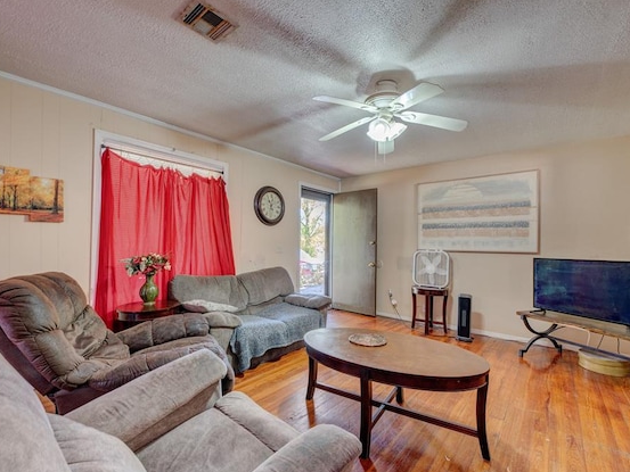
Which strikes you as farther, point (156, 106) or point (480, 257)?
point (480, 257)

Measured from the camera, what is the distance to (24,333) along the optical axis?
4.96ft

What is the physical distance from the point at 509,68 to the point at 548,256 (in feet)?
8.31

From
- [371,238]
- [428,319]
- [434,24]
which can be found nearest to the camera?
[434,24]

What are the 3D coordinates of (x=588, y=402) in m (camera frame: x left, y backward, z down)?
(-2.12, -2.24, 1.29)

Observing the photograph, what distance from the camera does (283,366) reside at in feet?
9.66

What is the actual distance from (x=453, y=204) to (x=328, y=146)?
6.43 ft

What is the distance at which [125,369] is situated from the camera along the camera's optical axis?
5.08 ft

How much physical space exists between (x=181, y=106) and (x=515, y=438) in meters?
3.56

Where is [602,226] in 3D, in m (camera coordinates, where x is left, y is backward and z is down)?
(-3.18, -3.22, -0.10)

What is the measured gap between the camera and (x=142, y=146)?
3.06 meters

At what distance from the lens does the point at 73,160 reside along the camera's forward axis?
2662 millimetres

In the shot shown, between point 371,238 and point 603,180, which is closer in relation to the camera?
point 603,180

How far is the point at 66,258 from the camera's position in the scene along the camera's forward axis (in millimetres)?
2625

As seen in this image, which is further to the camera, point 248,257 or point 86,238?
point 248,257

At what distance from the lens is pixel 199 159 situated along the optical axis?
351cm

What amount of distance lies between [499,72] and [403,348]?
1.99 meters

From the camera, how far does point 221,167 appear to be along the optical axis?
3729mm

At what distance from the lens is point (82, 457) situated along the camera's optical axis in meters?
0.81

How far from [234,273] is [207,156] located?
1.41m

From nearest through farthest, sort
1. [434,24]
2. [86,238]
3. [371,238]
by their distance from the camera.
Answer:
[434,24] < [86,238] < [371,238]

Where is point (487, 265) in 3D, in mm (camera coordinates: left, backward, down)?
(-2291, -3940, 395)

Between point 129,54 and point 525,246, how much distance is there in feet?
14.2
